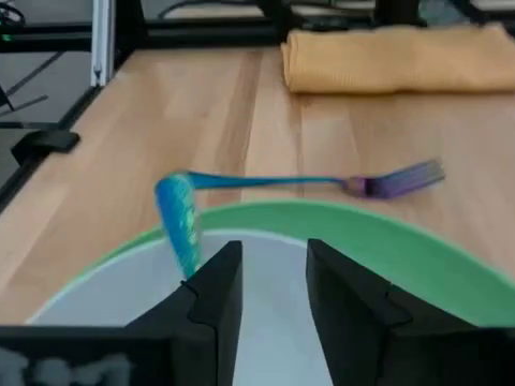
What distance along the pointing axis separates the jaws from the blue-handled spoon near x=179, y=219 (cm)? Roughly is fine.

Around 3cm to go.

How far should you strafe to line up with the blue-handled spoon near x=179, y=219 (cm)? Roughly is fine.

Should be 3cm left.

